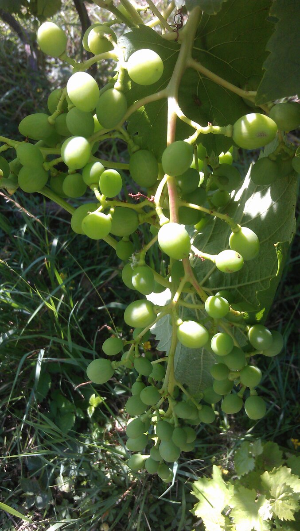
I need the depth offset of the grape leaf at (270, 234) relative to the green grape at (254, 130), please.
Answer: 5.3 cm
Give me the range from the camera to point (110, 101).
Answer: 24.7 cm
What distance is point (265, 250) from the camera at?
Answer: 29.2 cm
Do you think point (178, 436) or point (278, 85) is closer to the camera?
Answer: point (278, 85)
